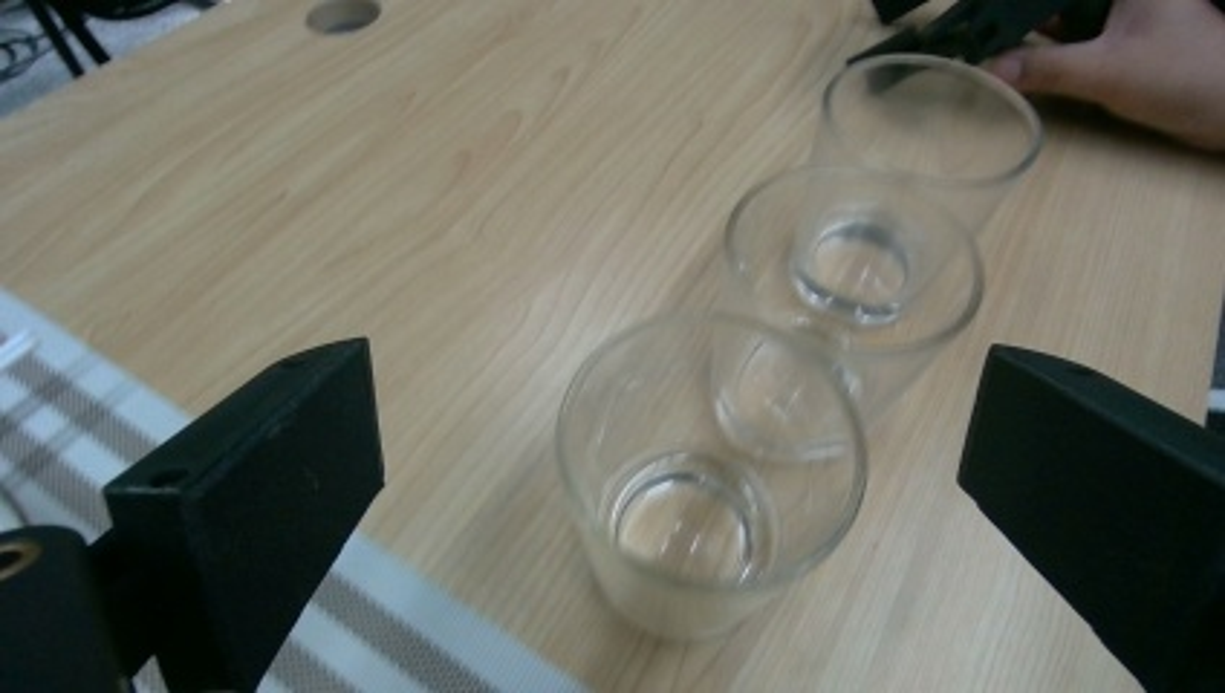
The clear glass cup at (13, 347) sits 25.7 cm from the camera.
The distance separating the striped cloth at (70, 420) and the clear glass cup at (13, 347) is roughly 4.2 cm.
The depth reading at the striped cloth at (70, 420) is 25.0 cm.
